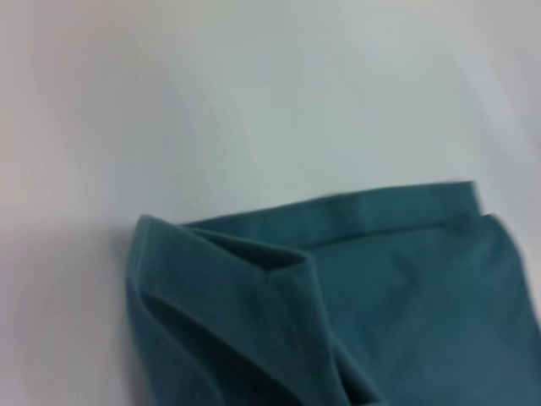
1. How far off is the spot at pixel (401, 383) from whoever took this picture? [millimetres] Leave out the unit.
367
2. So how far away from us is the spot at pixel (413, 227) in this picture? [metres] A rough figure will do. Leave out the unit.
0.44
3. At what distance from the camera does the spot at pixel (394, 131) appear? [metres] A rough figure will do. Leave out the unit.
0.48
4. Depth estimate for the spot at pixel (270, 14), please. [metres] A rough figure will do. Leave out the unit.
0.44
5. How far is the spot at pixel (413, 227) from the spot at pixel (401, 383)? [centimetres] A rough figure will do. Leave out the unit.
13
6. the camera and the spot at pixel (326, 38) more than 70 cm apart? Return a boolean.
False
